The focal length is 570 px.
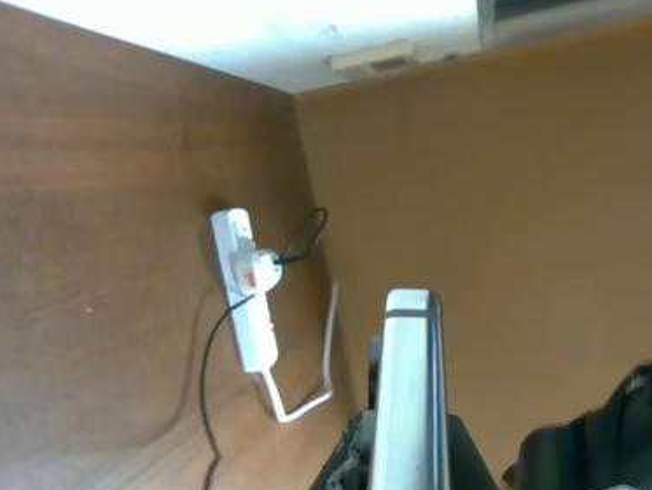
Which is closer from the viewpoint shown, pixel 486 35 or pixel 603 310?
pixel 486 35

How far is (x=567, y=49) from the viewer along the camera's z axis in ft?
3.081

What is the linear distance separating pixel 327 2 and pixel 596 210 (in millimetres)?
635

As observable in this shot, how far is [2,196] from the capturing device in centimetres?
44.7

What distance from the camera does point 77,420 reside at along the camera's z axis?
1.565ft

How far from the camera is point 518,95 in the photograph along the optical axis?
975 millimetres

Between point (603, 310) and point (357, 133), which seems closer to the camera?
point (603, 310)

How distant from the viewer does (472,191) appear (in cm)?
102.1

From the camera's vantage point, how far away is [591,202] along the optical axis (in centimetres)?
95.7

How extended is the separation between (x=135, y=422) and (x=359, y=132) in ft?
2.276

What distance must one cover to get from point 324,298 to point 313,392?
19.0cm

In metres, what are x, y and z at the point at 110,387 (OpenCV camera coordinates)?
(-0.179, 0.121, 0.515)

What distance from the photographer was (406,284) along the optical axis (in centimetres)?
108.4

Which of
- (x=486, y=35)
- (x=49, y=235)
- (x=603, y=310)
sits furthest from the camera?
(x=603, y=310)

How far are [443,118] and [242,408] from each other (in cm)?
61.5

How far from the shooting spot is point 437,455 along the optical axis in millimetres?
74

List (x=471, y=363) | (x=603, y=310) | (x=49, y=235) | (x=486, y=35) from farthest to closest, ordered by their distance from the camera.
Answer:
(x=471, y=363) → (x=603, y=310) → (x=486, y=35) → (x=49, y=235)

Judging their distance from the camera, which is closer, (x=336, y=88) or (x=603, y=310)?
(x=603, y=310)

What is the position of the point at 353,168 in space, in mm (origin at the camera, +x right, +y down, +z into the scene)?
(57, -145, 1089)

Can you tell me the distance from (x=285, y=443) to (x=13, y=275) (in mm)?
486

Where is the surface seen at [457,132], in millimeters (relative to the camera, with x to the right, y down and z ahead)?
(241, -207, 1017)

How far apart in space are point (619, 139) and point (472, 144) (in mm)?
259

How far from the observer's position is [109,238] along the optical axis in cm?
54.6
